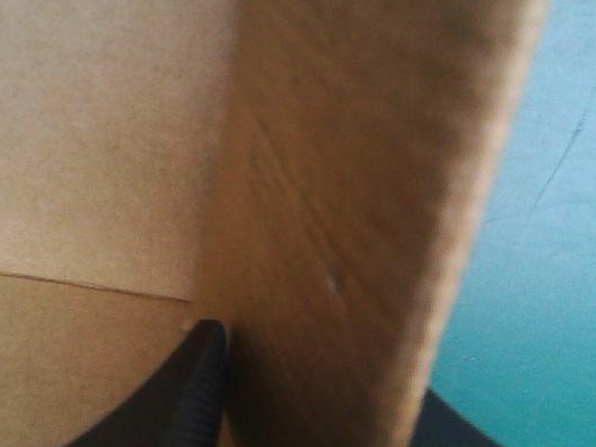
Tell me how much more distant the spot at pixel [499, 340] is than the spot at pixel [361, 370]. Measure in meters. 0.106 m
